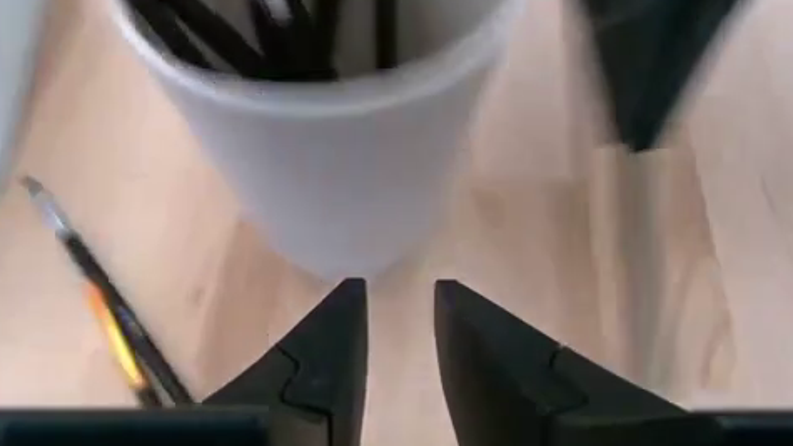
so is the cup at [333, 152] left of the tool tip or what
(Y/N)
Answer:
Y
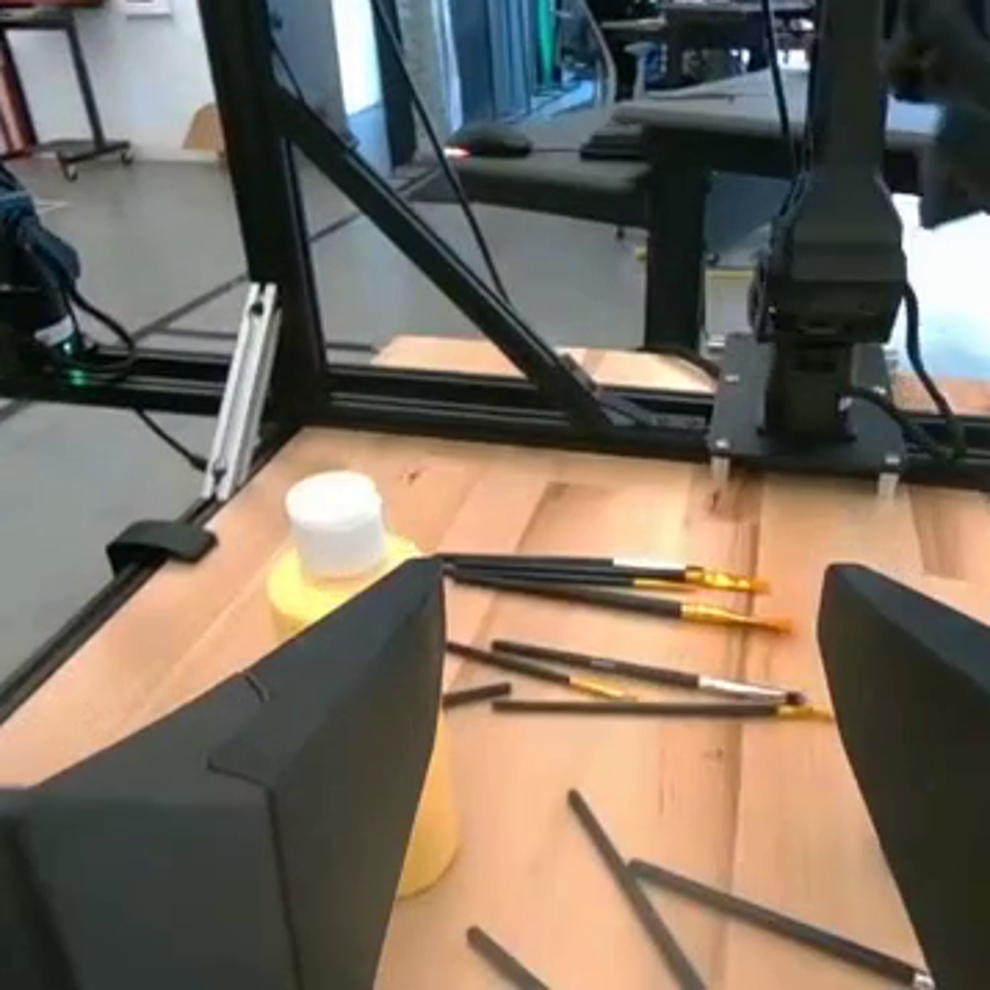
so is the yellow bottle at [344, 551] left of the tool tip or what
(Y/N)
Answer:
Y
